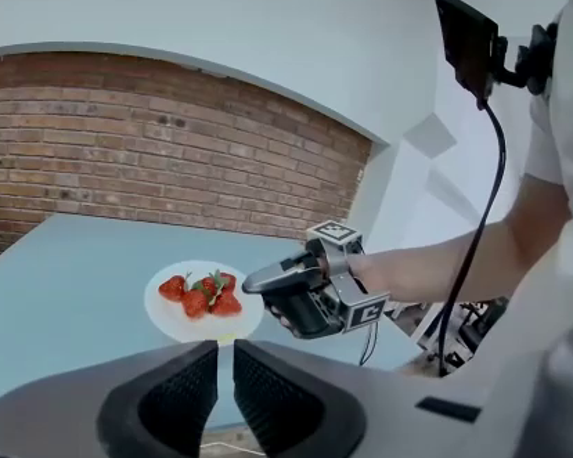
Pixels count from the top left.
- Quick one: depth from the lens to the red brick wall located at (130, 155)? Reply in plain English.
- The camera's distance to the red brick wall located at (130, 155) comes out to 63.8 cm.
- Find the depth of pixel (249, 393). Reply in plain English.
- Measured from the camera, pixel (249, 393) is 8.6 cm away.
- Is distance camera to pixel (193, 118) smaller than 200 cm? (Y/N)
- Y
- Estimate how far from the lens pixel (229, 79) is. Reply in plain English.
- Relative to the camera, pixel (229, 79) sits at a depth of 72.5 cm.
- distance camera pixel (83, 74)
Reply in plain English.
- Pixel (83, 74) lies at roughly 42.9 cm from the camera.
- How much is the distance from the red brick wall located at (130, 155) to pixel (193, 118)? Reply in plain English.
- From the red brick wall located at (130, 155) to pixel (193, 118) it is 28.8 cm.
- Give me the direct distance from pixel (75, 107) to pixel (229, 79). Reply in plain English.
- Pixel (75, 107) and pixel (229, 79) sit about 60.9 cm from each other.
